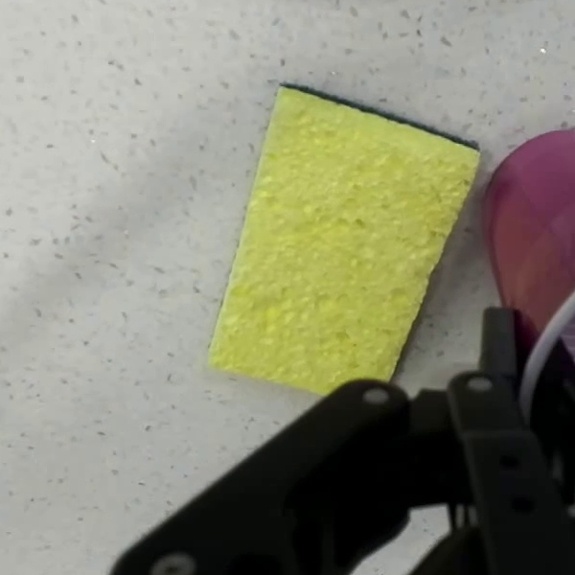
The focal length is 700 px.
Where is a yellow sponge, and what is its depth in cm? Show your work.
Location: (361, 184)
Edge pixels: (245, 225), (429, 274)
Size in pixels = √((429 − 245)² + (274 − 225)²) = 190 px
True size ≈ 6.6 cm
Distance = focal length × true size ÷ size in pixels = 700 × 6.6 ÷ 190 = 24.3 cm
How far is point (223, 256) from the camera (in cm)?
26.3
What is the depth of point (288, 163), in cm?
22.5
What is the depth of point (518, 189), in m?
0.208
